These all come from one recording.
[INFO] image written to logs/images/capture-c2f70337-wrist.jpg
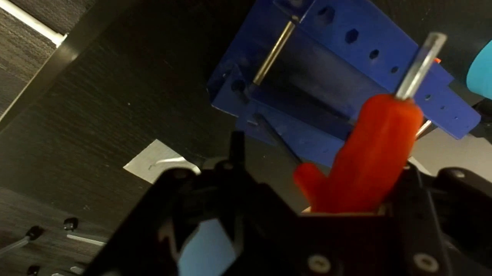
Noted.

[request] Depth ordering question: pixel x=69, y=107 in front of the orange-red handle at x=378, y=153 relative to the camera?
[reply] no
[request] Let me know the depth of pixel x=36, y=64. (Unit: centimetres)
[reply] around 109.4 cm
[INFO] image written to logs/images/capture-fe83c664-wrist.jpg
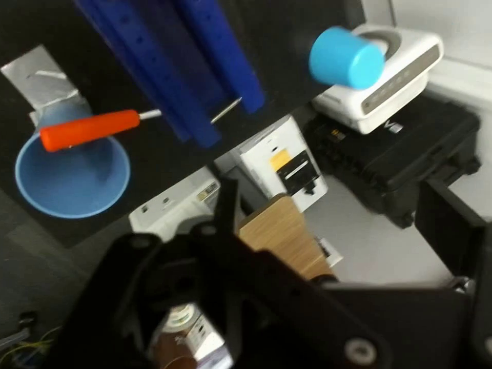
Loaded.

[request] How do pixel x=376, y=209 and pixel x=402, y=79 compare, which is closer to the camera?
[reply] pixel x=402, y=79
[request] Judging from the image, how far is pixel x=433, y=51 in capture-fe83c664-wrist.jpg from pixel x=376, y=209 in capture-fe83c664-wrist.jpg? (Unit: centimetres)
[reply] around 62.5 cm
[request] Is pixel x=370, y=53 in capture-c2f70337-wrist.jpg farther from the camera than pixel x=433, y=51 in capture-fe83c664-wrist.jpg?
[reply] no
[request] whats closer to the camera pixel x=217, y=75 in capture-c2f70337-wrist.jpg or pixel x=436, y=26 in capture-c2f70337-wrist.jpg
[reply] pixel x=217, y=75 in capture-c2f70337-wrist.jpg
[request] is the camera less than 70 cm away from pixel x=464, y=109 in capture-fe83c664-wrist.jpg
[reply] no
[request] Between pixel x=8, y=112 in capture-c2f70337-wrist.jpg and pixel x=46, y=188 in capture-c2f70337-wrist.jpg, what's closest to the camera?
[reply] pixel x=8, y=112 in capture-c2f70337-wrist.jpg
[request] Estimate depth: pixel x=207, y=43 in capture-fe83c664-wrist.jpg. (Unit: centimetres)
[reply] around 44.8 cm
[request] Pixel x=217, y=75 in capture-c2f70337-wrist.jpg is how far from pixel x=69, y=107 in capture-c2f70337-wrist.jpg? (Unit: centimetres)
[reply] around 12.2 cm
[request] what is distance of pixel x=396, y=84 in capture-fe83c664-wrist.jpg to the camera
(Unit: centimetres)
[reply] around 116.1 cm
